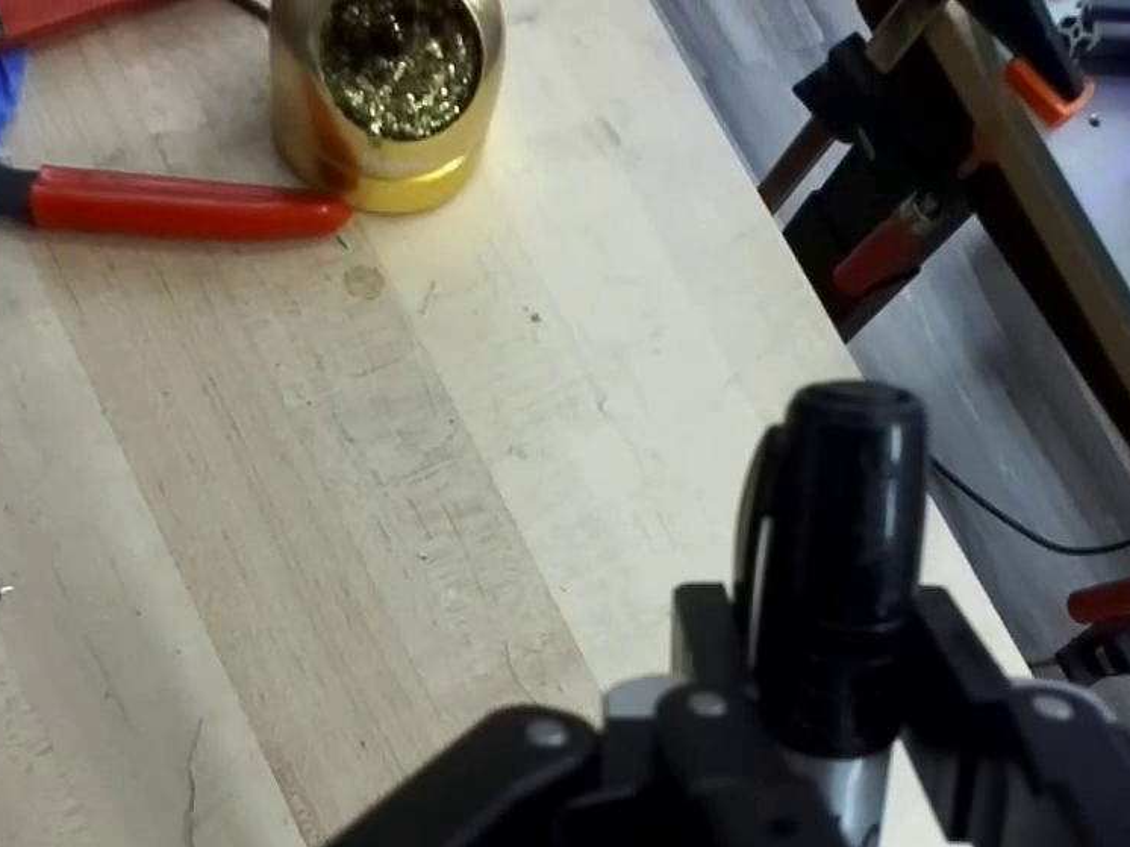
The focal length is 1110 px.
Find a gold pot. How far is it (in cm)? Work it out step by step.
Pixel: (376, 138)
Opposite edges: (273, 106), (493, 106)
Span in pixels = 493 − 273 = 220 px
Real span ≈ 6.5 cm
Distance from the camera = focal length × real span ÷ span in pixels = 1110 × 6.5 ÷ 220 = 32.8 cm
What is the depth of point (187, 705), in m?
0.300
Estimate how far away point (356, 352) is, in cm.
34.0
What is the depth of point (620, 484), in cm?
35.0
